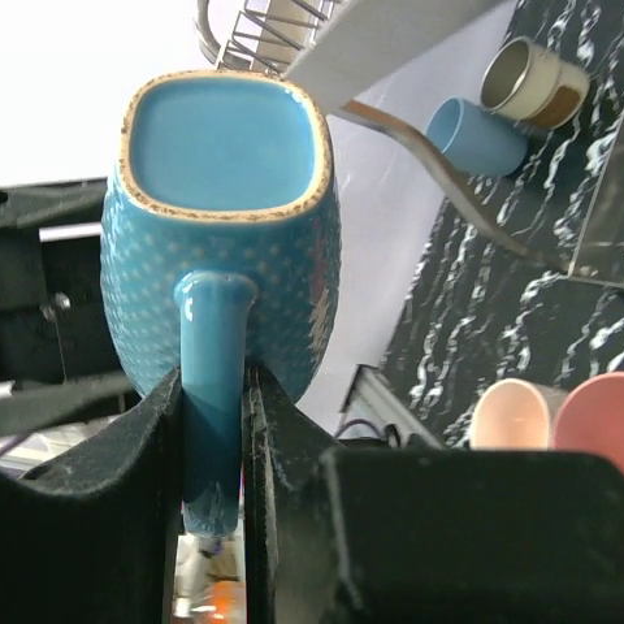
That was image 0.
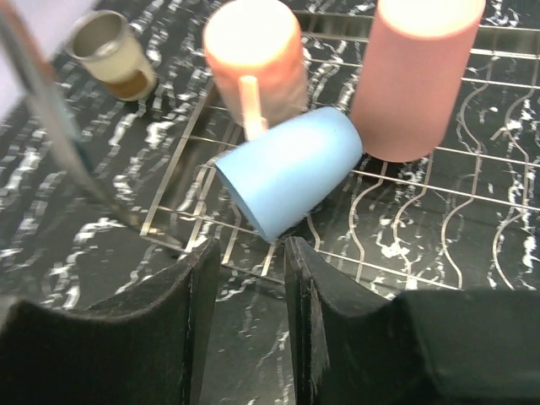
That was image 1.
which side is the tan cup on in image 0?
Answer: Right
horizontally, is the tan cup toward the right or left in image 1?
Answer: Left
